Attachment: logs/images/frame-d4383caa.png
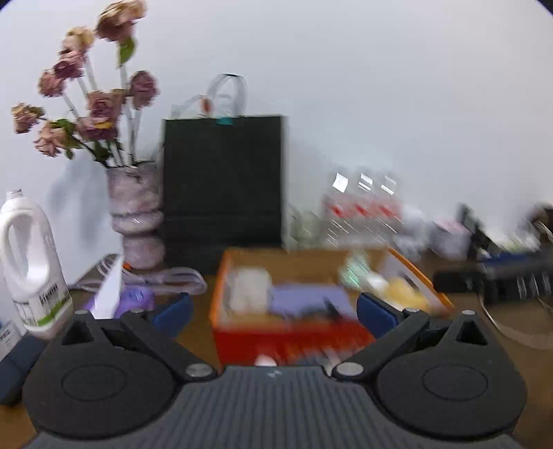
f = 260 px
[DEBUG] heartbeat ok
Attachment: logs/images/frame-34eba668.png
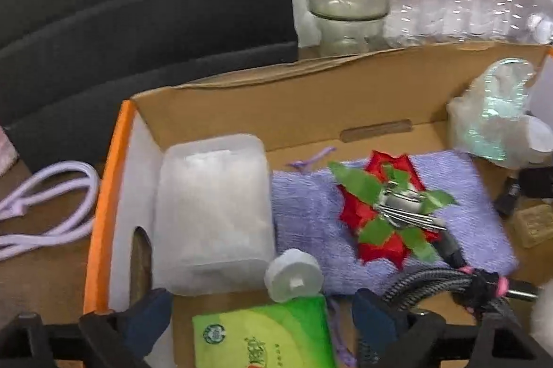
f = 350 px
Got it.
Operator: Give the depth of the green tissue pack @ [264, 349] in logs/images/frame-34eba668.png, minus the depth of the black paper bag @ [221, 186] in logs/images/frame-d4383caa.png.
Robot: -0.344 m.
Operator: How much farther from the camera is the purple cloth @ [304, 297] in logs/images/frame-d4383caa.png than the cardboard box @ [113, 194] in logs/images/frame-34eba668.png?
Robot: 0.282 m.
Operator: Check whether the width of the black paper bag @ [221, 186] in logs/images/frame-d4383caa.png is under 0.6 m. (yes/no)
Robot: Yes.
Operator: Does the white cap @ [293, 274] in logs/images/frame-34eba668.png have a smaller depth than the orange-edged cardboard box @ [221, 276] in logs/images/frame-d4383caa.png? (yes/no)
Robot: Yes.
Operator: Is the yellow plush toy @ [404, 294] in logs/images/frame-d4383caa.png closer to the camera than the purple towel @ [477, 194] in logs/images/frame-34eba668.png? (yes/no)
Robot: No.
